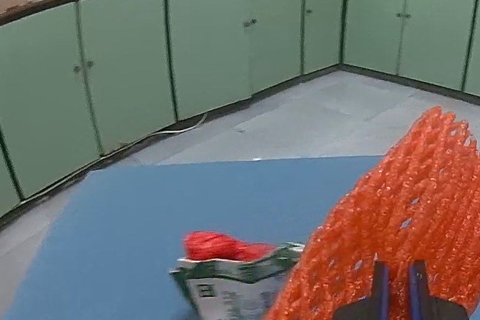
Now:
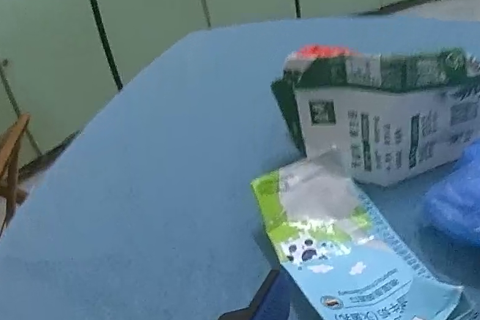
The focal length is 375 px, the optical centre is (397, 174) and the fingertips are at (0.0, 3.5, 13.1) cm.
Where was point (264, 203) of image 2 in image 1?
out of view
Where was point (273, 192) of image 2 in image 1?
out of view
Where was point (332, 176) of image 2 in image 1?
out of view
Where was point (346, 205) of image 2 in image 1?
out of view
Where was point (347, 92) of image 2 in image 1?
[219, 280]
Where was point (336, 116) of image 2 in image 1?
[215, 293]
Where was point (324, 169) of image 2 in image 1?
out of view
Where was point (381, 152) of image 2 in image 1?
[247, 313]
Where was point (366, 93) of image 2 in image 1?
[232, 281]
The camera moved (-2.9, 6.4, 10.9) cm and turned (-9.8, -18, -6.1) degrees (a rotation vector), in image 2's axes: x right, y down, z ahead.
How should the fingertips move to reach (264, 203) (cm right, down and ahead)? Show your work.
Same point in image 1: out of view, so can't triangulate
Depth ≈ 16.1 cm
Right of the camera ≈ -6.0 cm
Down from the camera ≈ 1.3 cm
From the fingertips = (right, down, depth) − fingertips = (-6.0, 1.3, 16.1) − (0.0, 3.5, 13.1) = (-6.0, -2.2, 3.0) cm
Between the fingers? no
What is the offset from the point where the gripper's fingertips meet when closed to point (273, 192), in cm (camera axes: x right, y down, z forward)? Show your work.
Same point in image 1: out of view, so can't triangulate
Depth ≈ 16.5 cm
Right of the camera ≈ -5.7 cm
Down from the camera ≈ 0.8 cm
From the fingertips = (right, down, depth) − fingertips = (-5.7, 0.8, 16.5) − (0.0, 3.5, 13.1) = (-5.7, -2.7, 3.4) cm
Between the fingers? no
